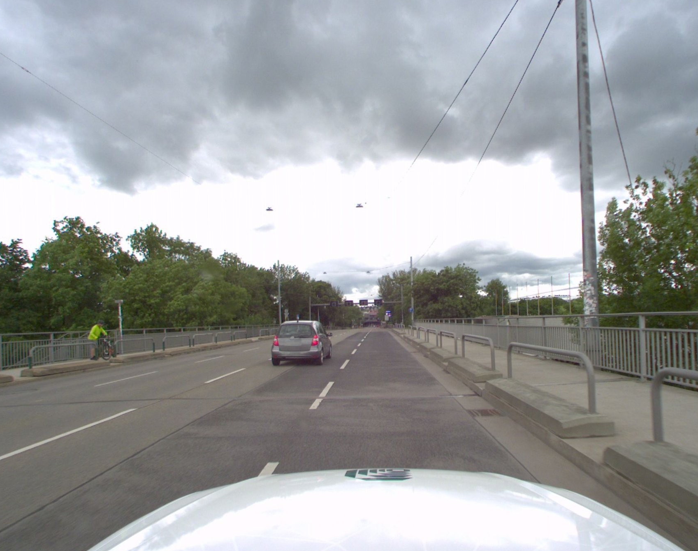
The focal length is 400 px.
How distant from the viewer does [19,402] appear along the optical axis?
874cm

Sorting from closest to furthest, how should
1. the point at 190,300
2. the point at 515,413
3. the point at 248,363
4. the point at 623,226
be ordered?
1. the point at 515,413
2. the point at 623,226
3. the point at 248,363
4. the point at 190,300

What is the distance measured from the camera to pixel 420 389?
27.5 ft

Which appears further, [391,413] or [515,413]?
[391,413]

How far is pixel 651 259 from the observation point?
1002cm

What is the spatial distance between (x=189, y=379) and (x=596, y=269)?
11138 mm

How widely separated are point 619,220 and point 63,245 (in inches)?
1887

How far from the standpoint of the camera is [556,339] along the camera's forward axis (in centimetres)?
1086

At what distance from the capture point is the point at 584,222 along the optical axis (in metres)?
10.1

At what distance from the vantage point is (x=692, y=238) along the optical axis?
894cm

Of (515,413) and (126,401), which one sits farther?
(126,401)

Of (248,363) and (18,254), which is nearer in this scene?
(248,363)

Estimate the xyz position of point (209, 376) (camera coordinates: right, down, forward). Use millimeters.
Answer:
(-3883, 2854, 11187)

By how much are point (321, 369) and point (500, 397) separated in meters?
6.96

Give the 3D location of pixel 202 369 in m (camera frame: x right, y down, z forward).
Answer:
(-4.93, 3.21, 13.65)

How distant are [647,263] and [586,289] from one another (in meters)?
1.91

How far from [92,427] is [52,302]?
1860 inches

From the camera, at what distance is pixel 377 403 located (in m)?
7.05

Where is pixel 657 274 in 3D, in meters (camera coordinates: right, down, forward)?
(7.80, -0.01, 9.69)

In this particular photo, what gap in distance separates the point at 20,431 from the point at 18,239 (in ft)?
159

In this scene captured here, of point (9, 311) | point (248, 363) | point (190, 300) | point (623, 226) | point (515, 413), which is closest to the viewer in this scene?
point (515, 413)

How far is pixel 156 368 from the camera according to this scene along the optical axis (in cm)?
1493

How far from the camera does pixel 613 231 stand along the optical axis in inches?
417
